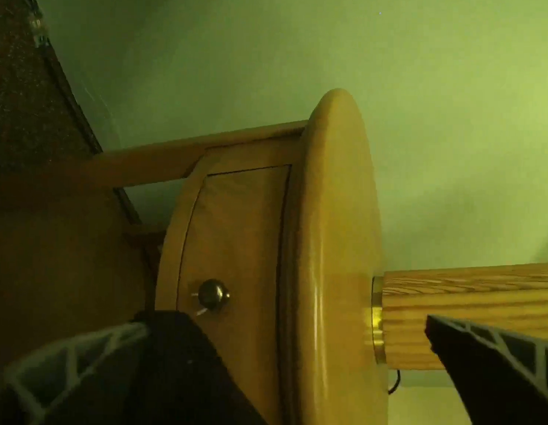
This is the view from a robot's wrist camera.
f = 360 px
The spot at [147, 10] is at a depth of 63.1 cm.
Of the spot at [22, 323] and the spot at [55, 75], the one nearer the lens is the spot at [22, 323].
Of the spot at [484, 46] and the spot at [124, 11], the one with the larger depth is the spot at [124, 11].
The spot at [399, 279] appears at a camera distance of 40.6 cm.
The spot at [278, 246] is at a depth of 23.8 cm.
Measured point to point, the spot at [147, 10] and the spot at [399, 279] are 62.4 cm apart.
